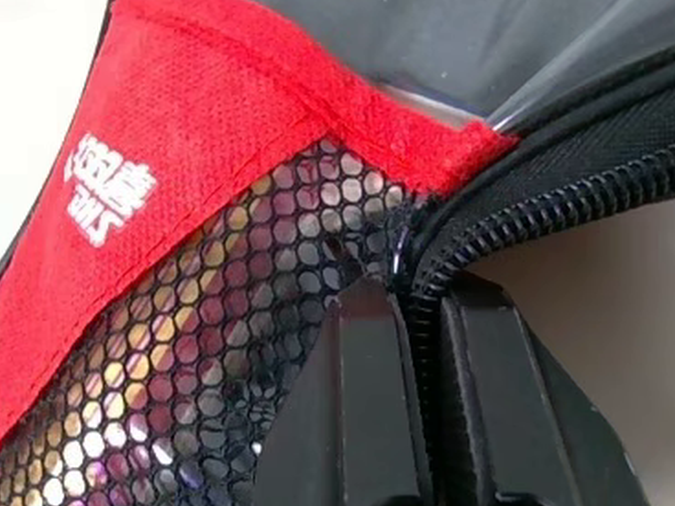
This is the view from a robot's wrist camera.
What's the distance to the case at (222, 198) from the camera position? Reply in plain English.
Roughly 10.7 cm from the viewpoint.
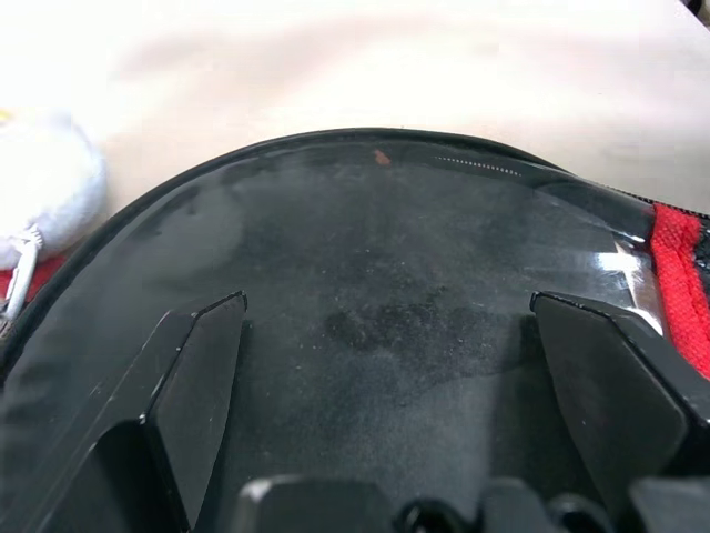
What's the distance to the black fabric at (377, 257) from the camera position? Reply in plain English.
Roughly 12.3 cm from the viewpoint.
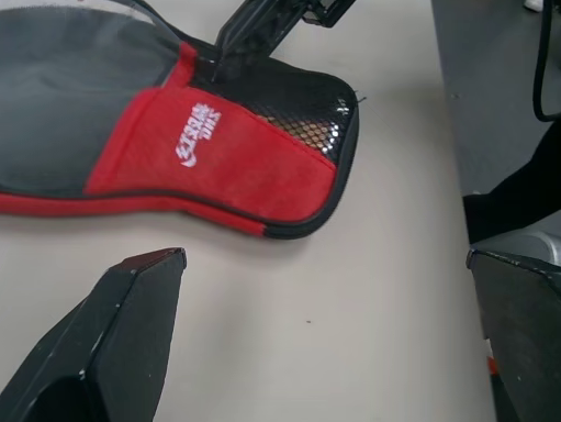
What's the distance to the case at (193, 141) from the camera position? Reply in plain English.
Roughly 22.3 cm from the viewpoint.
